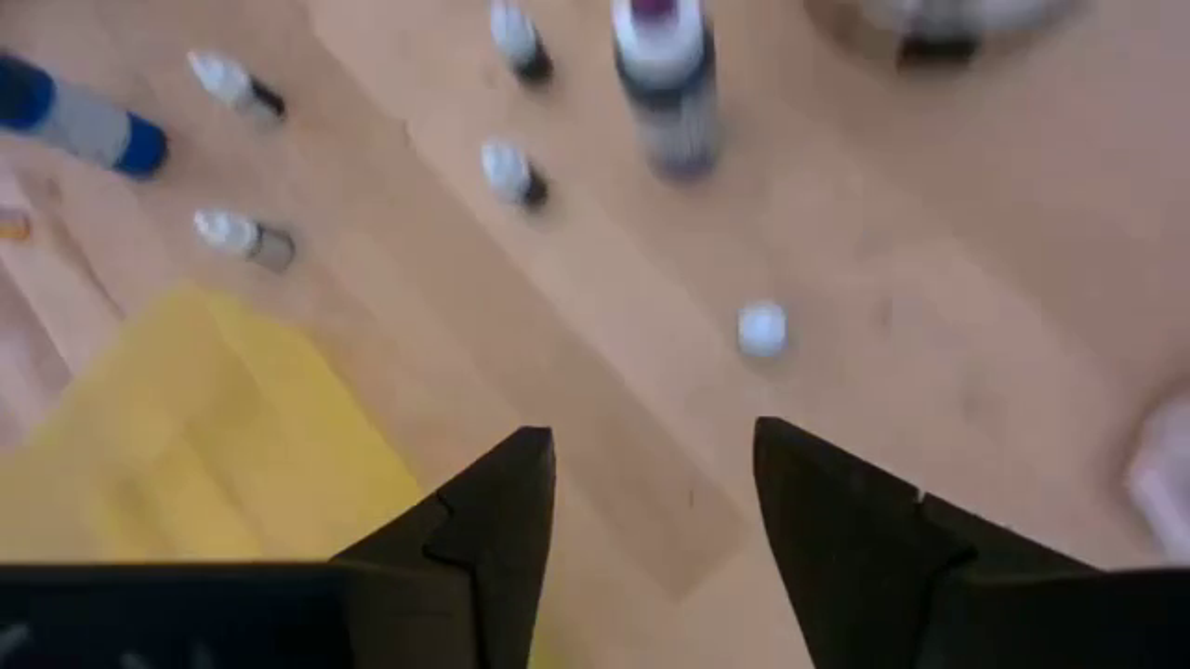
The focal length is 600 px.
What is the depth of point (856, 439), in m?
0.241
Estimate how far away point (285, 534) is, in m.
0.299
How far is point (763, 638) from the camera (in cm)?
24.0
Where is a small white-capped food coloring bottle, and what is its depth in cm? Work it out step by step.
Position in the image: (761, 329)
Edges: (737, 329), (787, 329)
Size in pixels = 787 - 737 = 50 px
Real size ≈ 1.9 cm
Depth = focal length · real size / size in pixels = 600 · 1.9 / 50 = 22.8 cm
